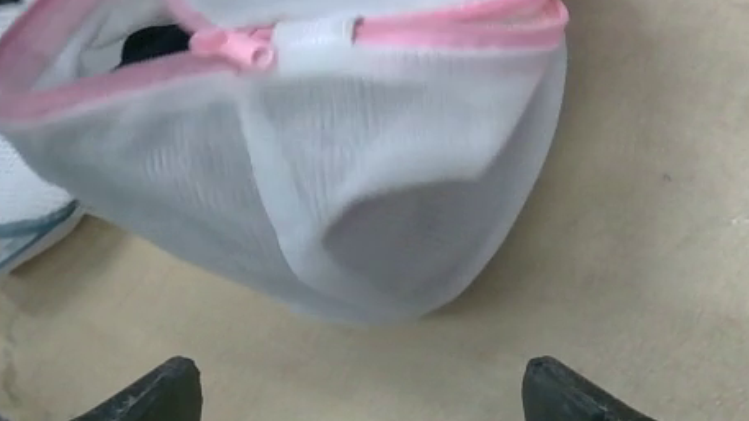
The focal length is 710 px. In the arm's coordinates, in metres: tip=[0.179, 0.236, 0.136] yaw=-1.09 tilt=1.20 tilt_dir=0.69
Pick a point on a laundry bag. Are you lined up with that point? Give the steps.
Laundry bag: at (276, 81)
Where the gripper would land, going straight down: (525, 418)
Gap right in the image ~ -0.028 m
Gap up in the image ~ 0.078 m
Image right, in the arm's axes = (cos(yaw), sin(yaw)) = (cos(-1.09), sin(-1.09)) = (0.462, -0.887)
Image up, in the arm's axes = (-sin(yaw), cos(yaw)) = (0.887, 0.462)
Move = gap right * image right + gap up * image up = -0.028 * (0.462, -0.887) + 0.078 * (0.887, 0.462) = (0.056, 0.061) m
New position = tip + move = (0.179, 0.236) + (0.056, 0.061) = (0.235, 0.297) m
Length of the move = sqrt(0.056**2 + 0.061**2) = 0.083 m
Lined up (within 0.02 m)? 0.083 >= 0.02, so no
